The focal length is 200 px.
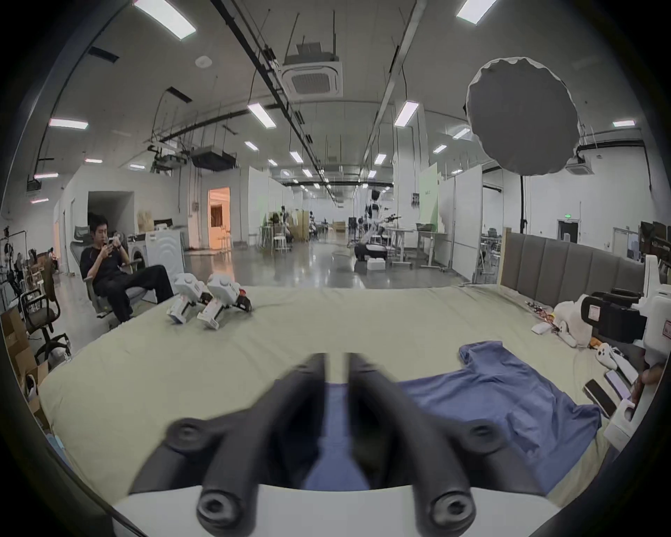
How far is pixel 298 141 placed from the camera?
19.955 ft

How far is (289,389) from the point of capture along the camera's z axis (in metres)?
0.069

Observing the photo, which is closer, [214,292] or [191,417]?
[191,417]

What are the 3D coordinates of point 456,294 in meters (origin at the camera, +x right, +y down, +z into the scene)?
(0.626, 0.133, 0.904)

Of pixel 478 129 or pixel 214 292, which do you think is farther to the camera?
pixel 478 129

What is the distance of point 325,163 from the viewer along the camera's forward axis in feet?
24.194

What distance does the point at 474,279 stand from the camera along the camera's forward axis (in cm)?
237.8

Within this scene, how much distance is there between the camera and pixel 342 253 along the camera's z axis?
5035 millimetres

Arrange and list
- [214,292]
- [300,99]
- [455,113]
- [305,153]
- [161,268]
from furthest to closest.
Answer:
[305,153]
[455,113]
[300,99]
[161,268]
[214,292]

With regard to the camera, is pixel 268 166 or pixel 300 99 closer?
pixel 300 99

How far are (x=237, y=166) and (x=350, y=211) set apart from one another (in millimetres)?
4490

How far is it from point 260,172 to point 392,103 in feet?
16.770

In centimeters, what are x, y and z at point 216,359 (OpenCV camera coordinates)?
(-32.0, 24.2, 43.3)

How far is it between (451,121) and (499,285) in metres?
6.947

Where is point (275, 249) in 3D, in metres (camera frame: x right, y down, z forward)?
(-1.724, -0.575, 5.455)

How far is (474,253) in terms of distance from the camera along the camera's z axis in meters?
2.408

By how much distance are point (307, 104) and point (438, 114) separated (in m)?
4.301

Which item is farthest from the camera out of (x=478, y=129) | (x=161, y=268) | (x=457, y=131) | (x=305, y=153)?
(x=305, y=153)

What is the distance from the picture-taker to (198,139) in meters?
4.755

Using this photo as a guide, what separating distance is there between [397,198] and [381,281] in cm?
356.0

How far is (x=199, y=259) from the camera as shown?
4.605 meters

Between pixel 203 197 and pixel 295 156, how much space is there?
12.180 ft

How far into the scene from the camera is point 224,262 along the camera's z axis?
169.12 inches
